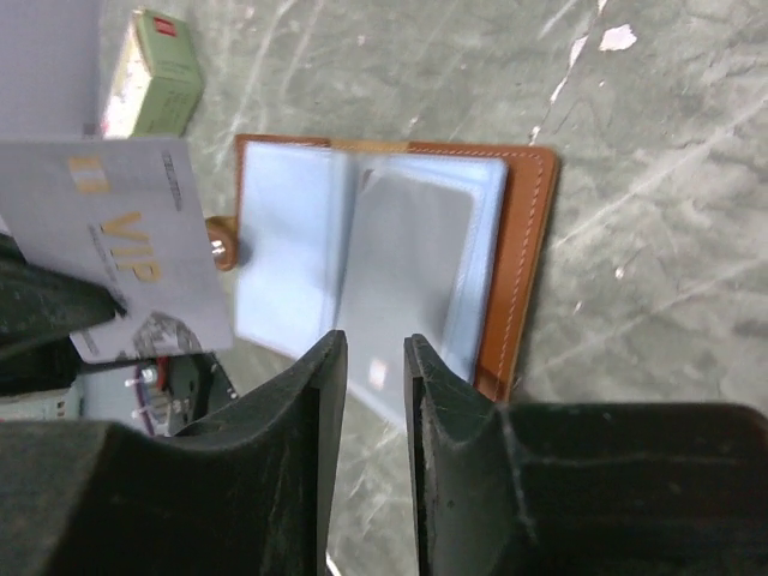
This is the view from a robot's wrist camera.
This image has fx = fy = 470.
Suppose the right side of the image were blacked out. Would the small box @ (156, 90) be hidden? Answer: no
If the wrist turned the camera toward the small box @ (156, 90), would it be turning right or left? Answer: left
